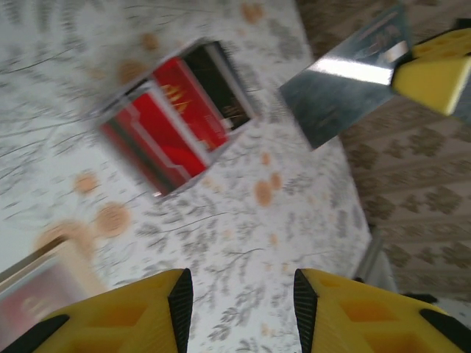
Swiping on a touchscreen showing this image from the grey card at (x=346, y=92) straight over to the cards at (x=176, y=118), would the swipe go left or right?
left
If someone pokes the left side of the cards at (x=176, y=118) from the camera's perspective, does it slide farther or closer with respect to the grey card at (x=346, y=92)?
closer
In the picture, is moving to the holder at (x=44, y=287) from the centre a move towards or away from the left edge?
towards
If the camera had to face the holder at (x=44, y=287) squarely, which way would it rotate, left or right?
left
